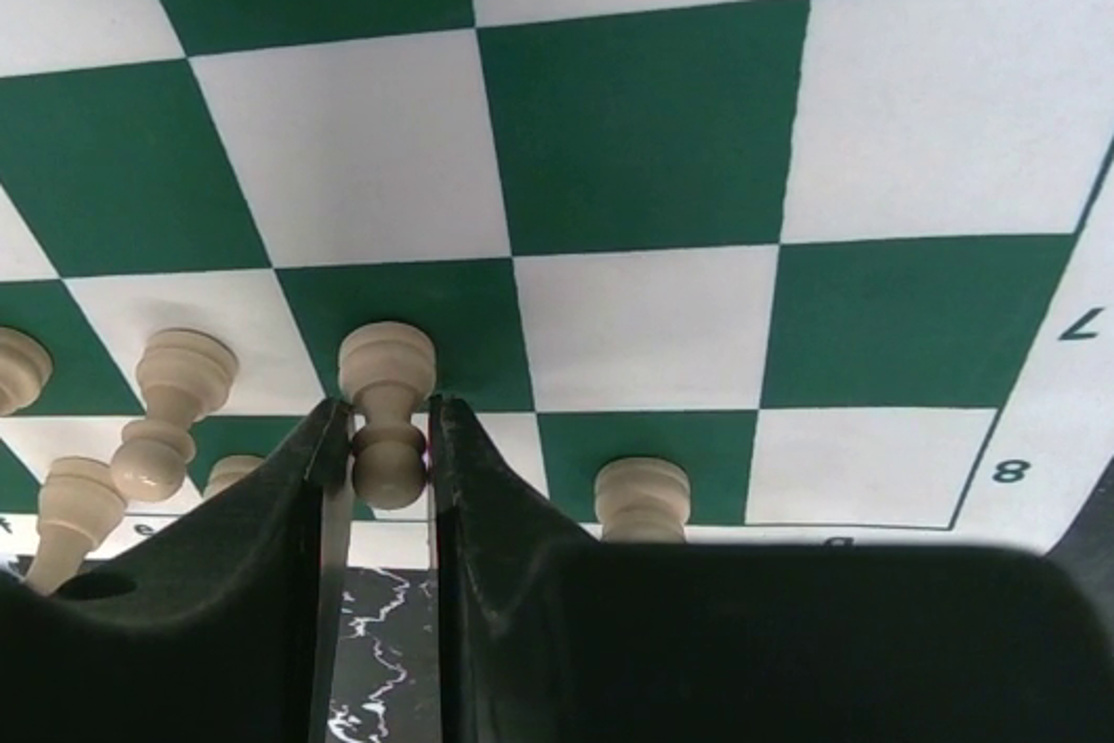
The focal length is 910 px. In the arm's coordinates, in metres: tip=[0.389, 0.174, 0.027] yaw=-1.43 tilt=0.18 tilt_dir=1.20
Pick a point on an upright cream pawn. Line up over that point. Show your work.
Upright cream pawn: pixel (389, 370)
Going straight down, the gripper lands at: (385, 416)
Error right in the image ≈ 0.001 m
Error up in the image ≈ 0.011 m
Image right, in the arm's axes = (cos(yaw), sin(yaw)) = (cos(-1.43), sin(-1.43)) = (0.140, -0.990)
Image up, in the arm's axes = (-sin(yaw), cos(yaw)) = (0.990, 0.140)
Move = error right × image right + error up × image up = 0.001 × (0.140, -0.990) + 0.011 × (0.990, 0.140) = (0.011, 0.001) m
Goal = tip + move = (0.389, 0.174) + (0.011, 0.001) = (0.400, 0.175) m
Length of the move = √(0.011² + 0.001²) = 0.011 m
Lined up already (within 0.02 m)? 0.011 < 0.02, so yes
